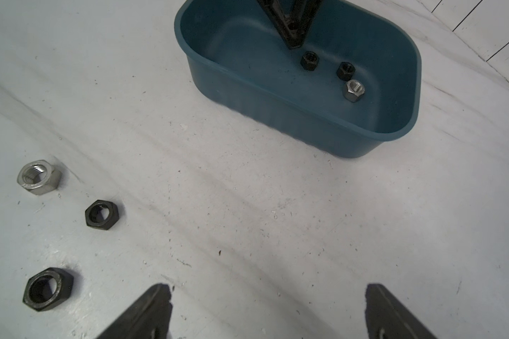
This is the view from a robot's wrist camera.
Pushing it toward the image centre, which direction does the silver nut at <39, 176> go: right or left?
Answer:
right
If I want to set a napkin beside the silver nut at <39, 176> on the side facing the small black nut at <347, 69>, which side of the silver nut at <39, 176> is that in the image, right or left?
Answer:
right
